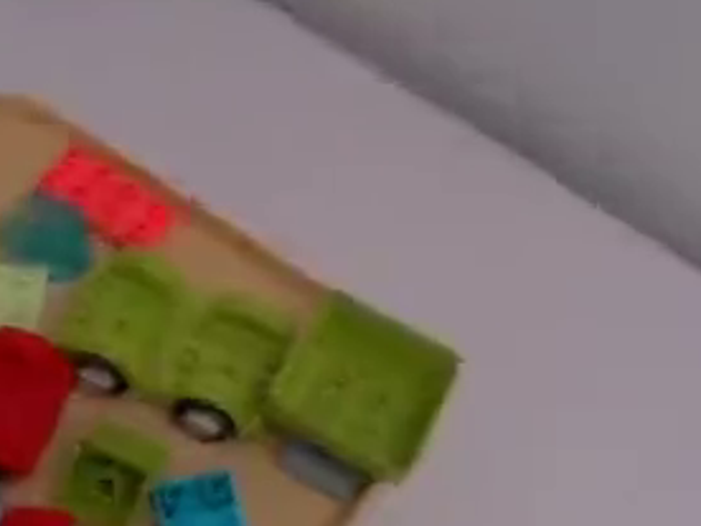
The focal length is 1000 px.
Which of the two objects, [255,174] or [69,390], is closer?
[69,390]

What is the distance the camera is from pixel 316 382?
41.6 cm

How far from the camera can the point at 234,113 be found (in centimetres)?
53.2

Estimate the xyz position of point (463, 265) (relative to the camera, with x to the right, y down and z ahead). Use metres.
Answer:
(0.056, 0.002, 0.511)

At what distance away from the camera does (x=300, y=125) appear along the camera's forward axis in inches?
21.21

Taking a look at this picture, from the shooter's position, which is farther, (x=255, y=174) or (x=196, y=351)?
(x=255, y=174)

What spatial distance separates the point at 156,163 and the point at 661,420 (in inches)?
10.91

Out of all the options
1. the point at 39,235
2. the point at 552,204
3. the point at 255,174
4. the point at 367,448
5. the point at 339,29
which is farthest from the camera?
the point at 339,29

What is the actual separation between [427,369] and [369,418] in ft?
0.11

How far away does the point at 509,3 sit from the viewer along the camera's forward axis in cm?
53.4

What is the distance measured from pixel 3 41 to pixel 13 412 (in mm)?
235

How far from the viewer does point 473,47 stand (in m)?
0.56

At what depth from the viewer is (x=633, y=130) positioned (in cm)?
54.6

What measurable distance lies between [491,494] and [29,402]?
204mm

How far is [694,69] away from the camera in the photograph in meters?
0.51

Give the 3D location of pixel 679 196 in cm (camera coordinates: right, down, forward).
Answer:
(17.5, -3.5, 55.7)

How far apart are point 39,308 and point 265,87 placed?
0.649 ft

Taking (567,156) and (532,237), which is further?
(567,156)

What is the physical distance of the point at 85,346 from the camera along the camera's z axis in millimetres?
398

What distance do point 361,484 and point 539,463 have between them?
0.09 m

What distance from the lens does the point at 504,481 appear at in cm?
44.6

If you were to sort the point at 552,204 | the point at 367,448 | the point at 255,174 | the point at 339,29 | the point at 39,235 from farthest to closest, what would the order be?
1. the point at 339,29
2. the point at 552,204
3. the point at 255,174
4. the point at 39,235
5. the point at 367,448

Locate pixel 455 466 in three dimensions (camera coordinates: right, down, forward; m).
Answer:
(0.046, 0.091, 0.444)
